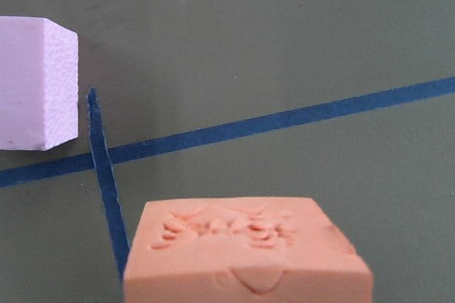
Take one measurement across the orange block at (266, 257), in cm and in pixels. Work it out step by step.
True size ≈ 6.6 cm
Edges: (128, 257), (360, 257)
Apparent size = 360 - 128 = 232 px
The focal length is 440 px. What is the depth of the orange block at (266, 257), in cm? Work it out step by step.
Distance from the camera = focal length × true size / apparent size = 440 × 6.6 / 232 = 12.5 cm
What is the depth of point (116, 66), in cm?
25.7
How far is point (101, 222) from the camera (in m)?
0.257
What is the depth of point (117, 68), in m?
0.257
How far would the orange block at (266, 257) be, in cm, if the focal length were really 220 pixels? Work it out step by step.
Distance from the camera = focal length × true size / apparent size = 220 × 6.6 / 232 = 6.3 cm
